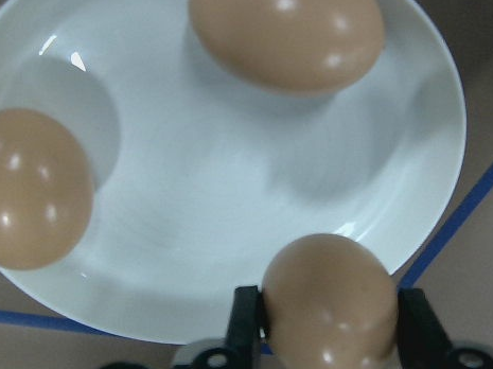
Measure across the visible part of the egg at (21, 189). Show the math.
Actual size ≈ 5.3 cm
Endpoints: (21, 109), (21, 268)
Size in the image = 268 − 109 = 159 px
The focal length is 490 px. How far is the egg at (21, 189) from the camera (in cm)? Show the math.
Depth = focal length × actual size / size in the image = 490 × 5.3 / 159 = 16.3 cm
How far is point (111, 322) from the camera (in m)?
0.22
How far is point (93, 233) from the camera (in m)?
0.20
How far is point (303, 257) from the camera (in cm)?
14.7
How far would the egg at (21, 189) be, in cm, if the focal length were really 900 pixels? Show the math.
Depth = focal length × actual size / size in the image = 900 × 5.3 / 159 = 30.0 cm
